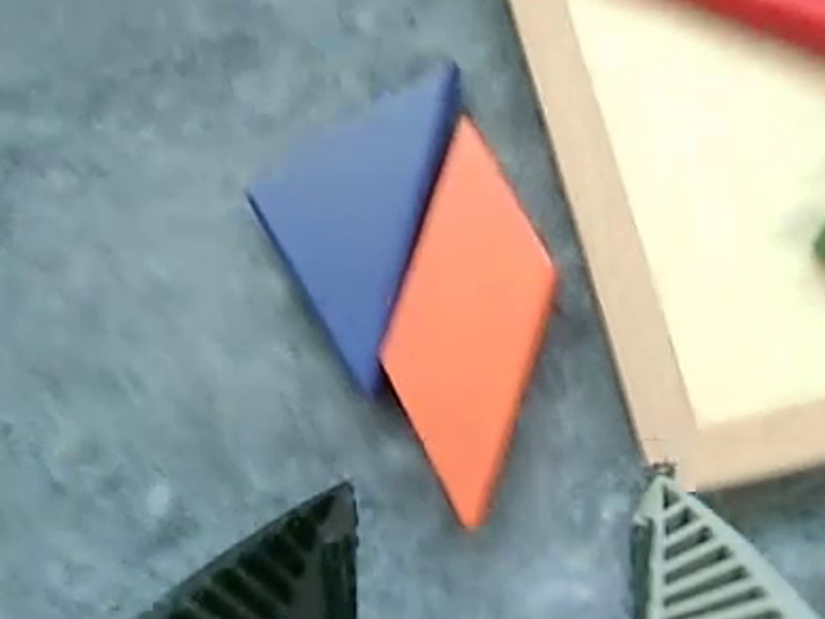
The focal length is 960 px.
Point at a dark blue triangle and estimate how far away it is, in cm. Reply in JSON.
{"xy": [340, 213], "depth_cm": 17.4}
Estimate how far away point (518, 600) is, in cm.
16.3
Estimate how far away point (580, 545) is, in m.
0.163
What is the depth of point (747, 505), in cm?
15.8
